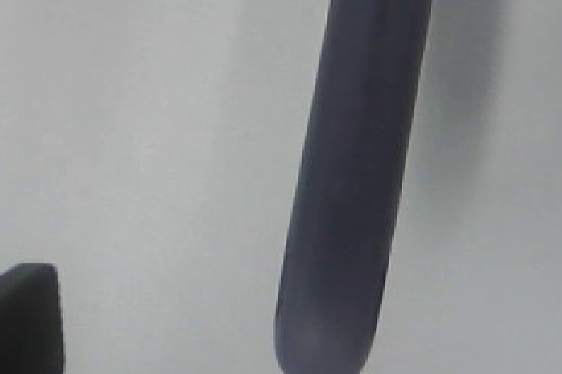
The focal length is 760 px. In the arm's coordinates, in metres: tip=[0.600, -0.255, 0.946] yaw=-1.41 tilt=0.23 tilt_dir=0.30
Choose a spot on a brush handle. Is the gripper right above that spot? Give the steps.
Brush handle: at (347, 194)
Where the gripper would land: (339, 200)
Error right in the picture ≈ 0.002 m
Error up in the picture ≈ 0.002 m
Picture right, in the arm's axes = (cos(yaw), sin(yaw)) = (cos(-1.41), sin(-1.41)) = (0.160, -0.987)
Picture up, in the arm's axes = (-sin(yaw), cos(yaw)) = (0.987, 0.160)
Move = error right * picture right + error up * picture up = 0.002 * (0.160, -0.987) + 0.002 * (0.987, 0.160) = (0.002, -0.002) m
Goal = tip + move = (0.600, -0.255) + (0.002, -0.002) = (0.602, -0.257) m
Length of the move = sqrt(0.002^2 + (-0.002)^2) = 0.003 m
Lined up (within 0.02 m)? 0.003 < 0.02, so yes
